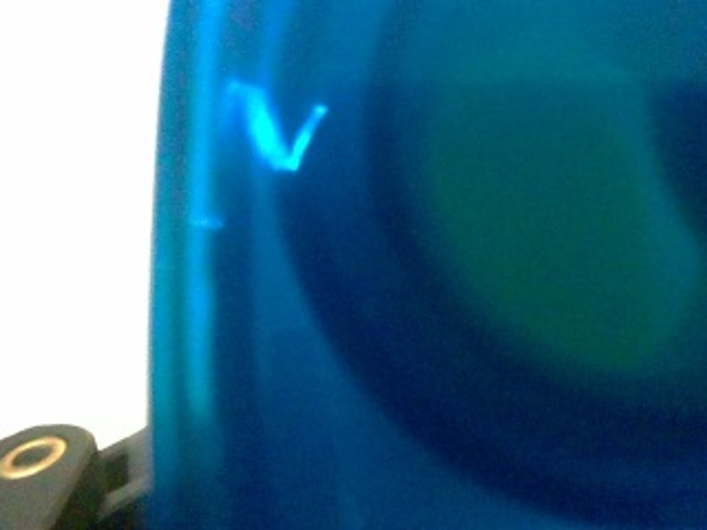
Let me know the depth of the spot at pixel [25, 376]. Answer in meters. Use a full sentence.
The camera sees the spot at pixel [25, 376] at a depth of 0.236 meters.
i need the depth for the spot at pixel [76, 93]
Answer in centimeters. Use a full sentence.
In this image, the depth of the spot at pixel [76, 93] is roughly 26.9 centimeters.
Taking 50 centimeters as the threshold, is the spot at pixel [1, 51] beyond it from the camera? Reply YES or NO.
NO
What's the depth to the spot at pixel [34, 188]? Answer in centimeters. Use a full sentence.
In camera coordinates, the spot at pixel [34, 188] has a depth of 25.8 centimeters.
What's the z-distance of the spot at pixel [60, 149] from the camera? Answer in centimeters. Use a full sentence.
In camera coordinates, the spot at pixel [60, 149] has a depth of 26.2 centimeters.
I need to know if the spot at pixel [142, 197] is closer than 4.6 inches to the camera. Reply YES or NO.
NO
